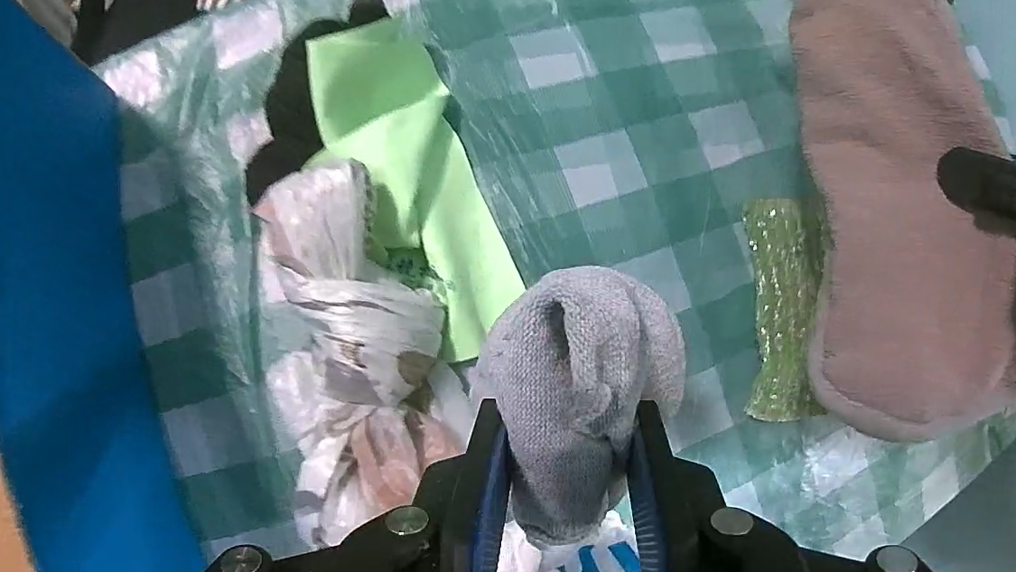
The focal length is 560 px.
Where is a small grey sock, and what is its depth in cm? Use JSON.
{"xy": [590, 346], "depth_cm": 10.5}
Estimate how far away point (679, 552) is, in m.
0.08
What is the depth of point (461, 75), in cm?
24.2
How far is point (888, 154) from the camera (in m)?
0.17
